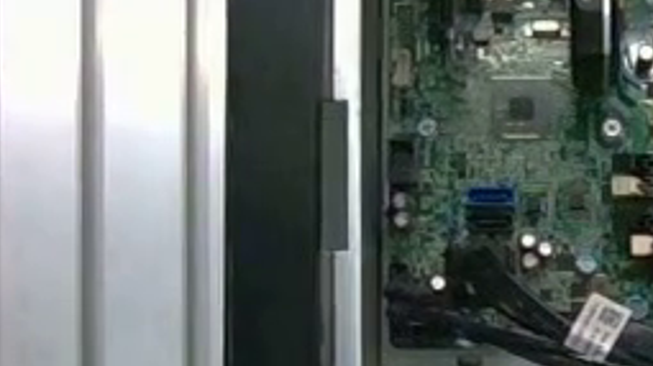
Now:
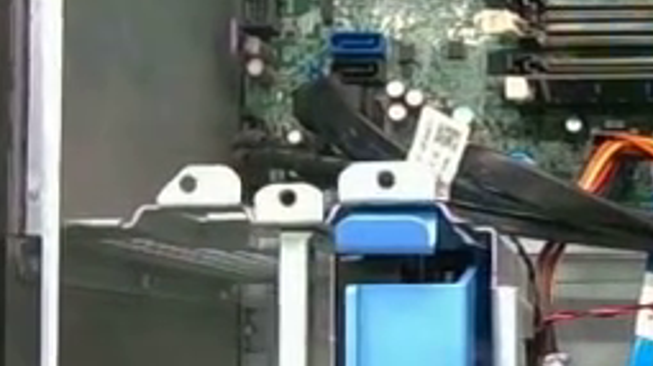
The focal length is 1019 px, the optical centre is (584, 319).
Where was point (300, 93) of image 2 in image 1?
[455, 256]
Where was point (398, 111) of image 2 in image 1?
[530, 260]
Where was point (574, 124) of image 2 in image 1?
out of view
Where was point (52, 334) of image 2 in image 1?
out of view
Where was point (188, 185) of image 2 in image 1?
out of view
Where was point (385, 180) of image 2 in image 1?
out of view
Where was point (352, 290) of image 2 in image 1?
out of view
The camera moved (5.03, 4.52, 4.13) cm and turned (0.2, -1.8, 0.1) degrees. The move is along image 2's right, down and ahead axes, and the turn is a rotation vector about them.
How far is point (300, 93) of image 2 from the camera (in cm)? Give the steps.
Match in image 1: (455, 256)
Lens distortion: small
Corrected for the turn = (455, 256) rotated by (-0.2, 1.8, -0.1) degrees = (487, 260)
Shift in x = 487 − 300 = 187 px
Pixels from centre = 487 − 584 = -97 px
Depth = (focal length × move right − pixels from centre × move ahead) / shift = (1019 × 5.03 − (-97) × 4.13) / 187 = (5125.57 − (-400.61)) / 187 = 5526.18 / 187 = 29.6 cm
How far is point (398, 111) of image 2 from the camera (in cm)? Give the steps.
Match in image 1: (530, 260)
Lens distortion: small
Corrected for the turn = (530, 260) rotated by (-0.2, 1.8, -0.1) degrees = (562, 264)
Shift in x = 562 − 398 = 164 px
Pixels from centre = 562 − 584 = -22 px
Depth = (focal length × move right − pixels from centre × move ahead) / shift = (1019 × 5.03 − (-22) × 4.13) / 164 = (5125.57 − (-90.86)) / 164 = 5216.43 / 164 = 31.8 cm
